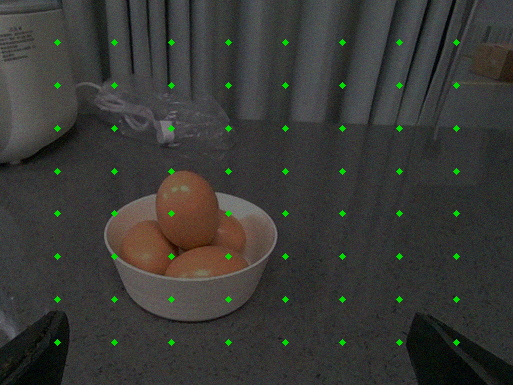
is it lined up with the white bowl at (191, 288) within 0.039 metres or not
no

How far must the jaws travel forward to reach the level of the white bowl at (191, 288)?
0.124 metres

